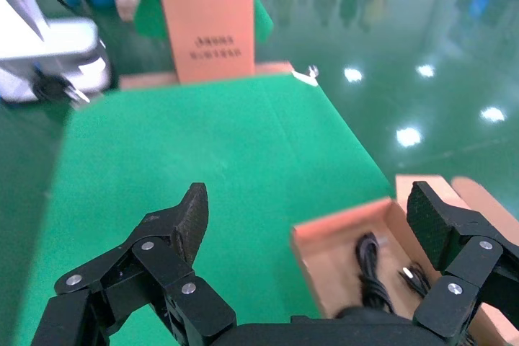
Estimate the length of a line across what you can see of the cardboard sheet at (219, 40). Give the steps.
True size ≈ 34.5 cm
Edges: (170, 41), (254, 40)
Apparent size = √((254 − 170)² + (41 − 40)²) = 84 px
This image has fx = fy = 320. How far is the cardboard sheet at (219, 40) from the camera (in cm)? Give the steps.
Distance = focal length × true size ÷ apparent size = 320 × 34.5 ÷ 84 = 131.4 cm
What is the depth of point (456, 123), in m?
1.52
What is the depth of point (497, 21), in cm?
240.3
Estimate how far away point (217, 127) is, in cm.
61.9
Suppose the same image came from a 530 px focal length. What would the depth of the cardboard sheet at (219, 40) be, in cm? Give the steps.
Distance = focal length × true size ÷ apparent size = 530 × 34.5 ÷ 84 = 217.7 cm
